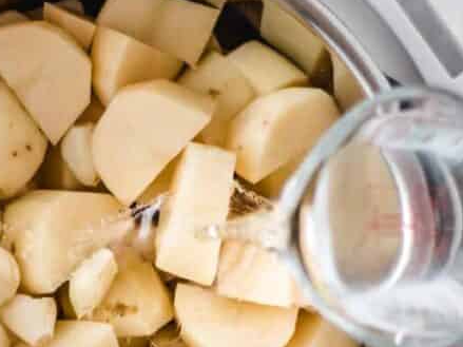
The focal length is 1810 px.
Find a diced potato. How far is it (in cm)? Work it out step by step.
Pixel: (195, 213)
Endpoints: (181, 278), (209, 147)
Apparent size = √((209 − 181)² + (278 − 147)²) = 134 px
True size ≈ 5.2 cm
Distance = focal length × true size / apparent size = 1810 × 5.2 / 134 = 70.2 cm
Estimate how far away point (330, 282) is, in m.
0.655
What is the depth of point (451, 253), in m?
0.694
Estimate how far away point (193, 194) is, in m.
0.698
